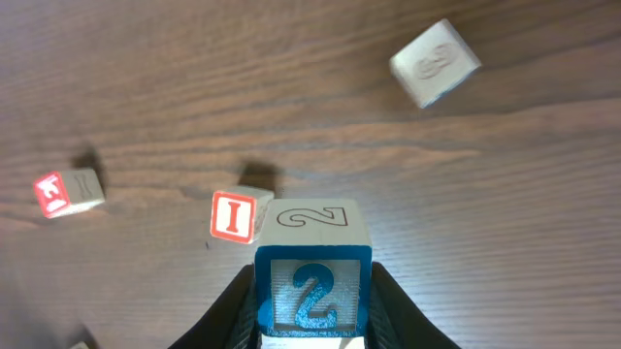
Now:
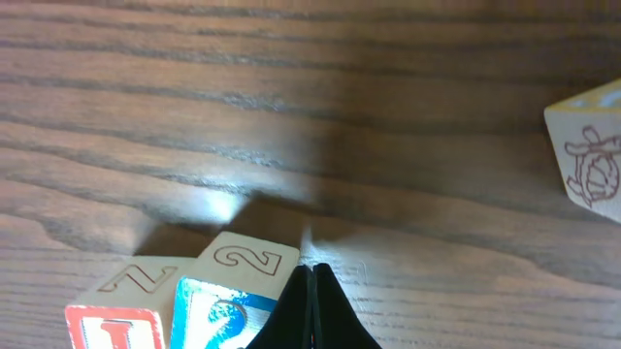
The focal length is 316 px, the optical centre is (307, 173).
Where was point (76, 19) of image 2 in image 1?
[189, 89]
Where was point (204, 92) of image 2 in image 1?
[245, 105]
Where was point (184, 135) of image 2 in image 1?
[239, 127]
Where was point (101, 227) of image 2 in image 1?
[206, 184]
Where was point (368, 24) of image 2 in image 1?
[308, 57]
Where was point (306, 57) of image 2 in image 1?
[285, 78]
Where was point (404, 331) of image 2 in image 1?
[365, 206]
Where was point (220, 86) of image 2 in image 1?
[251, 101]
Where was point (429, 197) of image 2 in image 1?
[356, 127]
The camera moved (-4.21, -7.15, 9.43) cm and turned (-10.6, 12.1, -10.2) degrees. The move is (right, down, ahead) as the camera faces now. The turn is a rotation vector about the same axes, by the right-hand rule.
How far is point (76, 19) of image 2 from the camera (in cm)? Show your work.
In image 1: (189, 89)
Lens distortion: small
Corrected for the turn = (189, 89) rotated by (10.6, -12.1, 10.2) degrees = (118, -22)
Parallax in x = 118 - 76 = 42 px
Pixels from centre = 118 - 307 = -189 px
Depth = (focal length · move right - pixels from centre · move ahead) / parallax = (316 · (-4.21) - (-189) · 9.43) / 42 = (-1330.36 - (-1782.27)) / 42 = 451.91 / 42 = 10.8 cm
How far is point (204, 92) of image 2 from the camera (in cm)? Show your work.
In image 1: (245, 105)
Lens distortion: small
Corrected for the turn = (245, 105) rotated by (10.6, -12.1, 10.2) degrees = (186, 16)
Parallax in y = 16 - 92 = -76 px
Pixels from centre = 16 - 173 = -157 px
Depth = (focal length · move down - pixels from centre · move ahead) / parallax = (316 · (-7.15) - (-157) · 9.43) / (-76) = (-2259.4 - (-1480.51)) / (-76) = -778.89 / (-76) = 10.2 cm
